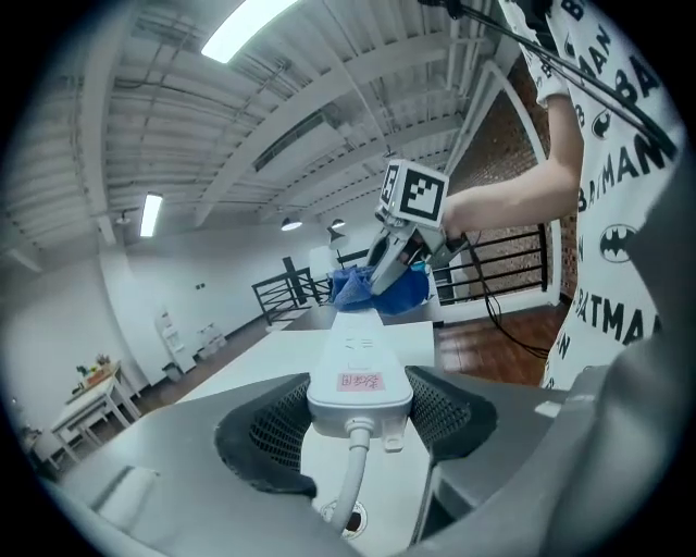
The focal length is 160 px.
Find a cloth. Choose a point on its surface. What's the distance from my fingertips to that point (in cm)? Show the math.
Where the fingertips would meet: pixel (363, 356), depth ≈ 11.0 cm
Cloth: pixel (351, 295), depth ≈ 22.8 cm
Ahead = object depth - fingertip depth = 22.8 - 11.0 = 11.8 cm
Right of the fingertips ≈ -0.9 cm
Down from the fingertips ≈ -3.3 cm
Distance = √(ahead² + right² + down²) = √(11.8² + (-0.9)² + (-3.3)²) = 12.3 cm
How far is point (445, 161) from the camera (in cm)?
384.0
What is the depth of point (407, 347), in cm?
41.8
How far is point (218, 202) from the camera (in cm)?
281.7
